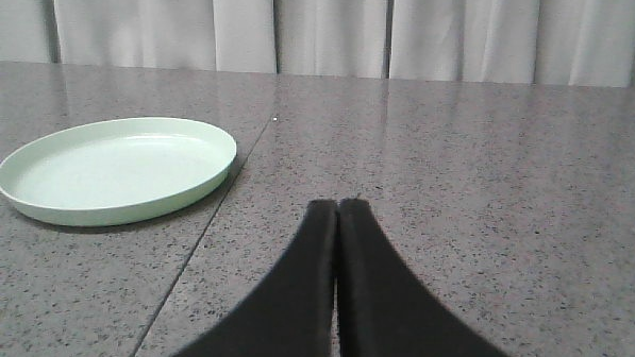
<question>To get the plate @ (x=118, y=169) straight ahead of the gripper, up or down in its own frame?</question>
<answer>In the gripper's own frame, pointing straight at the plate @ (x=118, y=169) requires the gripper to move down.</answer>
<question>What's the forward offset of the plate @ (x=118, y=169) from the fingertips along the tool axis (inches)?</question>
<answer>To be level with the plate @ (x=118, y=169), the gripper must still advance 12.1in.</answer>
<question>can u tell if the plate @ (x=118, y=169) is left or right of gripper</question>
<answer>To line up with the plate @ (x=118, y=169), the gripper must shift left.</answer>
